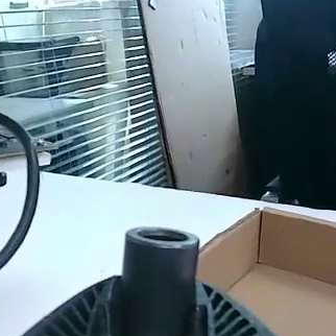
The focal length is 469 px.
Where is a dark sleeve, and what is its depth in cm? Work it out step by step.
Pixel: (159, 268)
Opposite edges: (120, 302), (197, 307)
Apparent size = sqrt((197 - 120)^2 + (307 - 302)^2) = 77 px
Real size ≈ 2.0 cm
Distance = focal length * real size / apparent size = 469 * 2.0 / 77 = 12.2 cm
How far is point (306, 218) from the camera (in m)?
0.30
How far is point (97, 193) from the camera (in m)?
0.54
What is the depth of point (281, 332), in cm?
27.0
